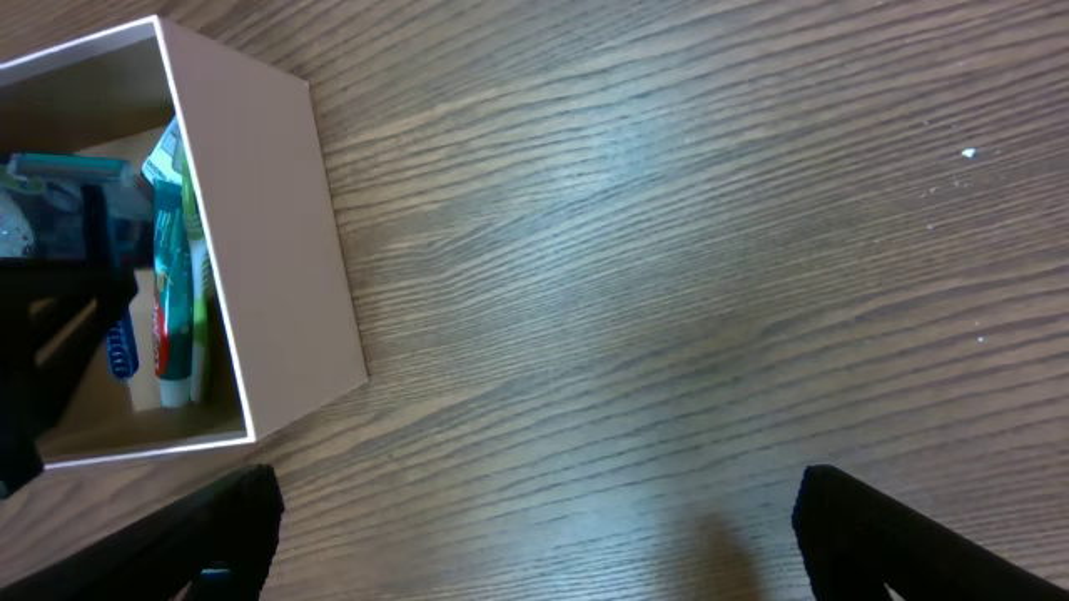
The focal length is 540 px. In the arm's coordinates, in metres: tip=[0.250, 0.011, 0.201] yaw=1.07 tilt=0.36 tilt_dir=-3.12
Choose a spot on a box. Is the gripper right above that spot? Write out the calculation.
Box: pixel (94, 92)
Where the gripper would land: (601, 317)
Gap right in the image ≈ -0.262 m
Gap up in the image ≈ 0.118 m
Image right, in the arm's axes = (cos(yaw), sin(yaw)) = (cos(1.07), sin(1.07)) = (0.480, 0.877)
Image up, in the arm's axes = (-sin(yaw), cos(yaw)) = (-0.877, 0.480)
Move = gap right * image right + gap up * image up = -0.262 * (0.480, 0.877) + 0.118 * (-0.877, 0.480) = (-0.229, -0.173) m
Target = tip + move = (0.250, 0.011) + (-0.229, -0.173) = (0.021, -0.162) m
Length of the move = sqrt((-0.229)^2 + (-0.173)^2) = 0.287 m
Lined up (within 0.02 m)? 0.287 >= 0.02, so no
